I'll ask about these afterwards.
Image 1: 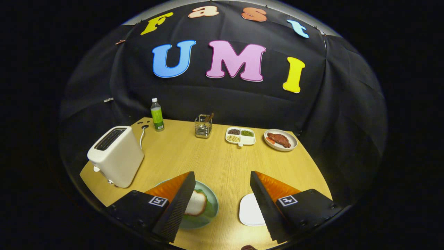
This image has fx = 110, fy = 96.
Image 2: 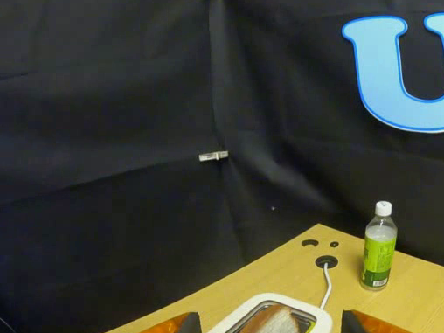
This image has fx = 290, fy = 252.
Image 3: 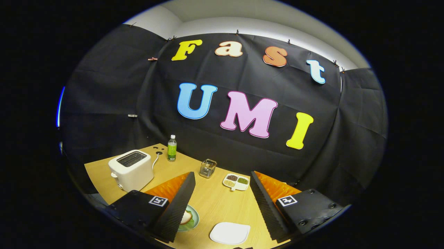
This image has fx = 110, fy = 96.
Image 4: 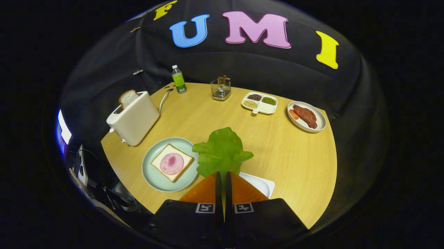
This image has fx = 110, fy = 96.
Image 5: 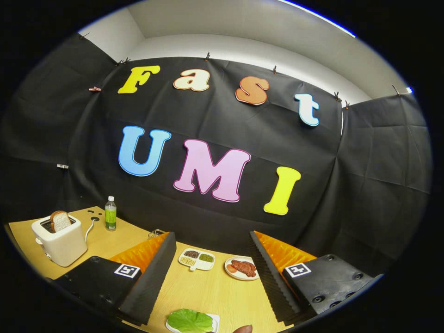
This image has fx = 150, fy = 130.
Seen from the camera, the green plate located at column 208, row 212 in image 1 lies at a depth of 221mm.
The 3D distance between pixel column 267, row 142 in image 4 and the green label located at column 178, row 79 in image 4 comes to 610mm.
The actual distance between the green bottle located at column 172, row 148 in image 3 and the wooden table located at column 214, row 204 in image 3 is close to 496mm.
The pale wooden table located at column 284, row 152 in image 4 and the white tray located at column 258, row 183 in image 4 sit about 143mm from each other.
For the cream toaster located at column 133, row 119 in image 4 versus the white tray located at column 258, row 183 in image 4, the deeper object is the cream toaster.
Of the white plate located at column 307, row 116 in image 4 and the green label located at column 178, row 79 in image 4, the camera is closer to the white plate.
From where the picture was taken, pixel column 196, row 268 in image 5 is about 485mm away.
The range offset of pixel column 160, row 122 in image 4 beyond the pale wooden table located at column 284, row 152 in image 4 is 160mm.
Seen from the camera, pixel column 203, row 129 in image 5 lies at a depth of 779mm.
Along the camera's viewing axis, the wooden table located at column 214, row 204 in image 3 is 419mm out.
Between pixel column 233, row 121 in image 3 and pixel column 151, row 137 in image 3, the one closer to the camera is pixel column 233, row 121 in image 3.
